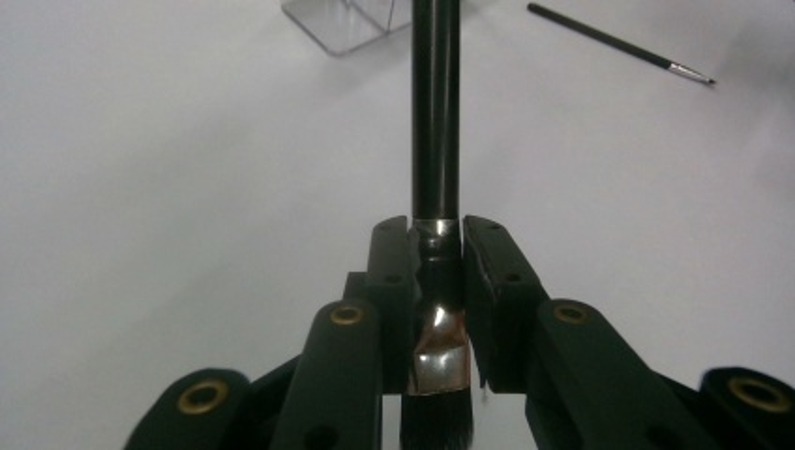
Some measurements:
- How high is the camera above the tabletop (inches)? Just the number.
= 6.7
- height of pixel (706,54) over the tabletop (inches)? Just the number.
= 0.0
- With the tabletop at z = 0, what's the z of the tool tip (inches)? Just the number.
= 2.8
